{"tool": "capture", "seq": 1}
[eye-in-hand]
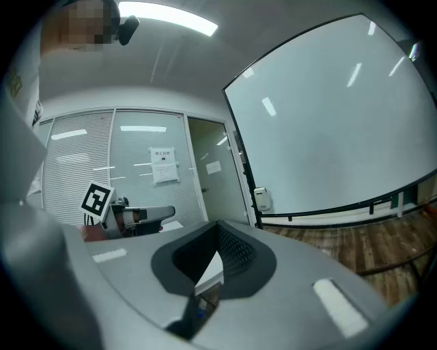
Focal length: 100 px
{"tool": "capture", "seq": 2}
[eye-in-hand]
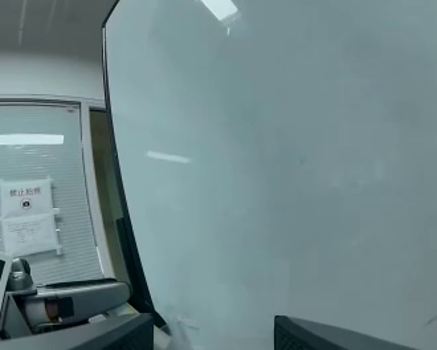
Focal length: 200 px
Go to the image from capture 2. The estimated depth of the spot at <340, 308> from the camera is 0.1 m.
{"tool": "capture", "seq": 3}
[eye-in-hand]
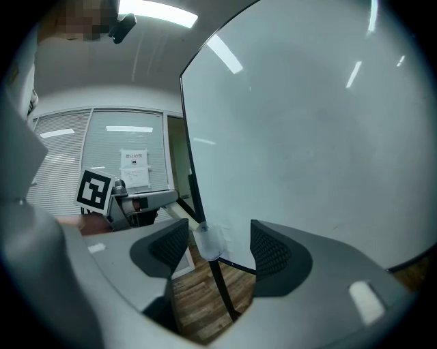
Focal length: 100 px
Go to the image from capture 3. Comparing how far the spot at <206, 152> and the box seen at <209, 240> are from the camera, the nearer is the box seen at <209, 240>.
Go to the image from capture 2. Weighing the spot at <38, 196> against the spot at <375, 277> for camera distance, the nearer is the spot at <375, 277>.
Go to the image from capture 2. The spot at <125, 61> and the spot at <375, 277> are 0.5 m apart.
